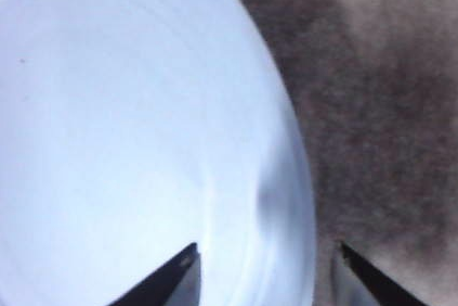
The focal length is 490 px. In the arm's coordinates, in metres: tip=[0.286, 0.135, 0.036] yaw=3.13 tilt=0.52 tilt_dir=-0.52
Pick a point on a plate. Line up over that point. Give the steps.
Plate: at (105, 124)
Spot straight below the gripper: (280, 272)
Offset right in the image ≈ -0.059 m
Offset up in the image ≈ 0.036 m
Image right, in the arm's axes = (cos(yaw), sin(yaw)) = (cos(3.13), sin(3.13)) = (-1.000, 0.012)
Image up, in the arm's axes = (-sin(yaw), cos(yaw)) = (-0.012, -1.000)
Move = offset right × image right + offset up × image up = -0.059 × (-1.000, 0.012) + 0.036 × (-0.012, -1.000) = (0.059, -0.037) m
Target = tip + move = (0.286, 0.135) + (0.059, -0.037) = (0.345, 0.098) m
Length of the move = √(0.059² + (-0.037)²) = 0.070 m
Lined up before moving (within 0.02 m)? 0.070 ≥ 0.02, so no
